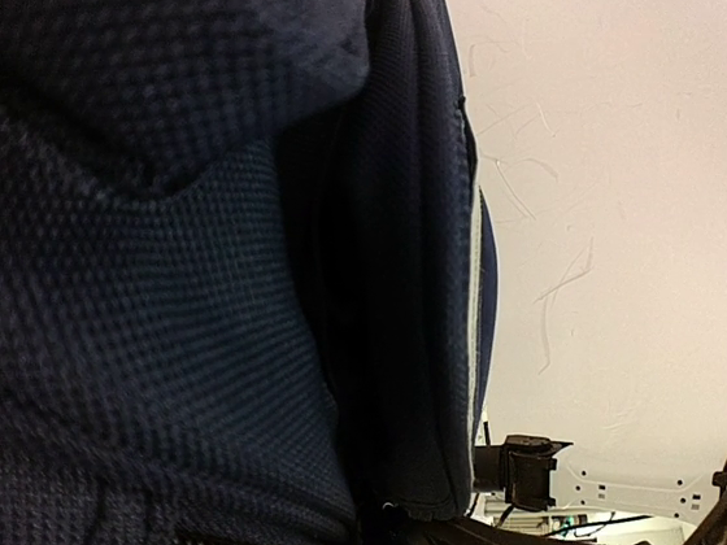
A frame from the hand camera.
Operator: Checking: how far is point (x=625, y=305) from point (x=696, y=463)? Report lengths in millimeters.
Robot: Around 352 mm, point to point.
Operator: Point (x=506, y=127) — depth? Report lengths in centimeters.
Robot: About 55.6 cm.
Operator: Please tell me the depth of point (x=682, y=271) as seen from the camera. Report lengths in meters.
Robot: Looks like 0.524 m.
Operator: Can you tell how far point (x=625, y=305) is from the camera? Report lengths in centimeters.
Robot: Estimated at 57.0 cm.
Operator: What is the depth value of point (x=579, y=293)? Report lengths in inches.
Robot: It's roughly 23.2 in from the lens.
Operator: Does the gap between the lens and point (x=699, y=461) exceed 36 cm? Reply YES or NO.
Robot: YES
